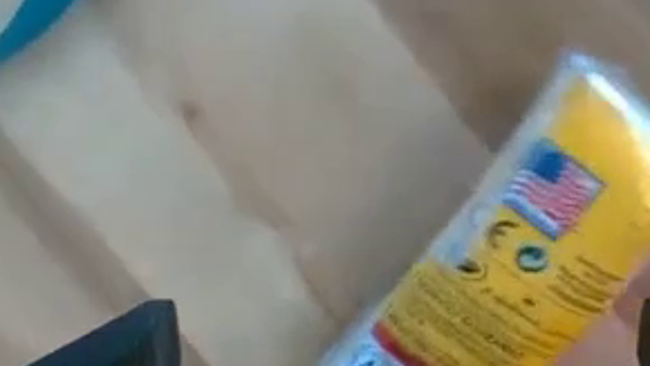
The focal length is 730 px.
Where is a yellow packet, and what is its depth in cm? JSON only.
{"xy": [505, 284], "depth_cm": 12.9}
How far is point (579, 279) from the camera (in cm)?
12.6
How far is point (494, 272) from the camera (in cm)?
12.9
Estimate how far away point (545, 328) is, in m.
0.13
